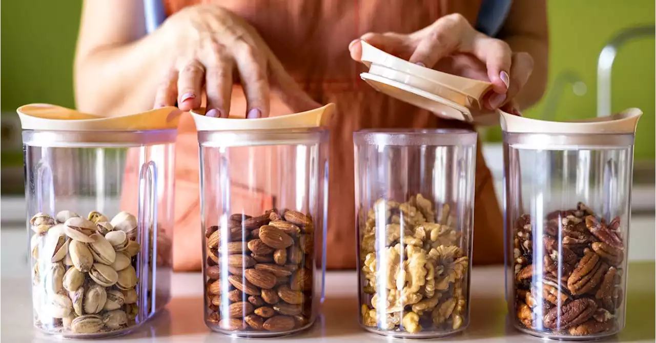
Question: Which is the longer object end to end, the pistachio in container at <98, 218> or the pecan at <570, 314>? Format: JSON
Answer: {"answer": "pistachio in container"}

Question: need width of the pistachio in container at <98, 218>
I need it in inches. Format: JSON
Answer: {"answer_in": 4.0}

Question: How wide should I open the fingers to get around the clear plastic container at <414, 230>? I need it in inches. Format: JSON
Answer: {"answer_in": 3.1}

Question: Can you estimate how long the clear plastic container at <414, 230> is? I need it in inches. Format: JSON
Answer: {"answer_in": 5.6}

